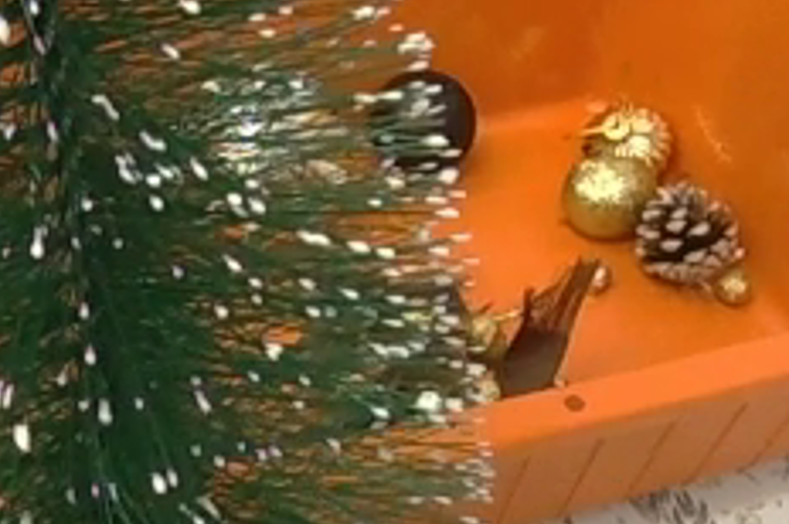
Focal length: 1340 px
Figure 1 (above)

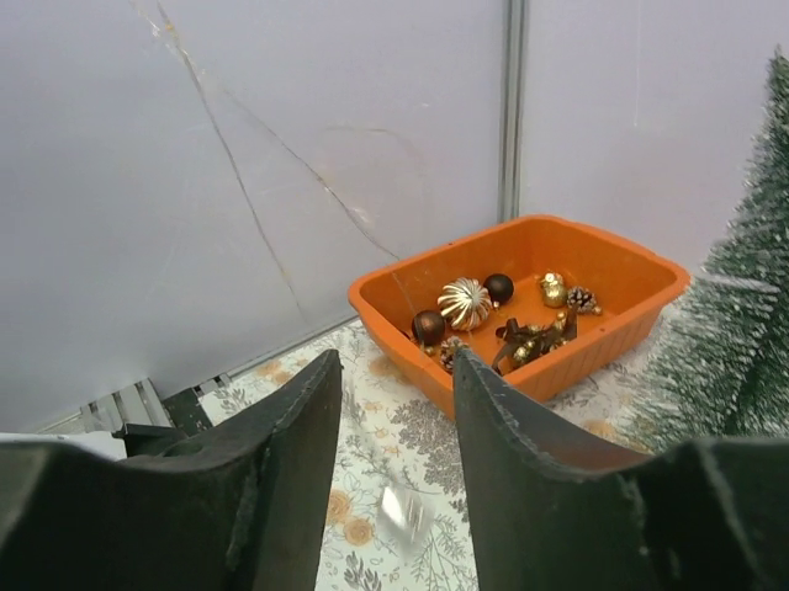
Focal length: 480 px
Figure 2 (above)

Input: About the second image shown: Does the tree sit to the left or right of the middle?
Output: right
